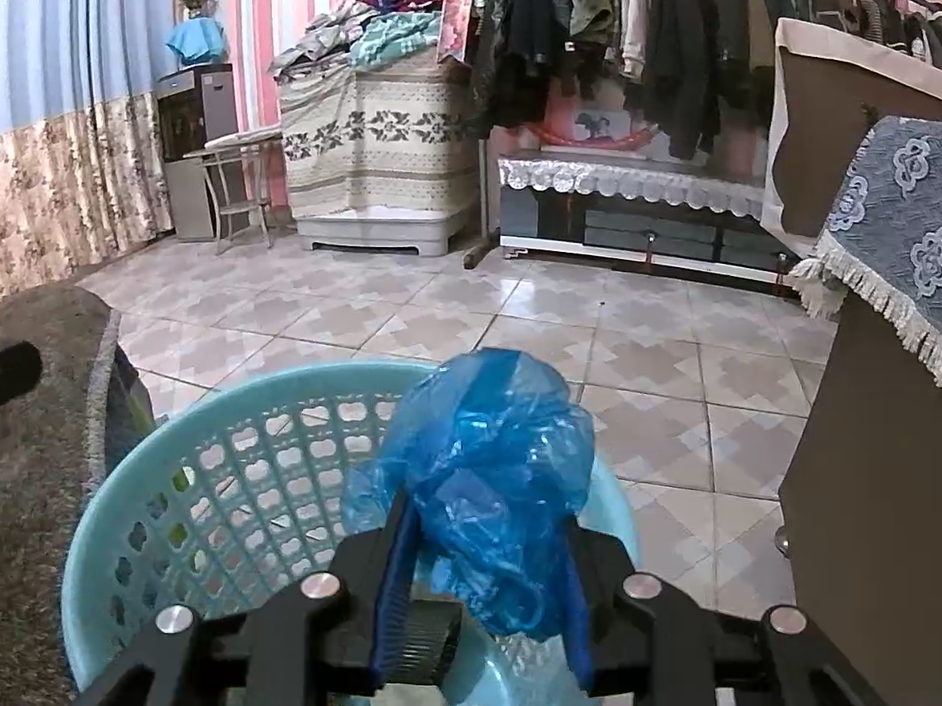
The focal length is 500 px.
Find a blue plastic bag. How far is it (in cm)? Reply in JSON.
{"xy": [487, 444], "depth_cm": 10.0}
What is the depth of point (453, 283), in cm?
170.3
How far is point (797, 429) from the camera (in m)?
0.97
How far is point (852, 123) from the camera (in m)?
1.05
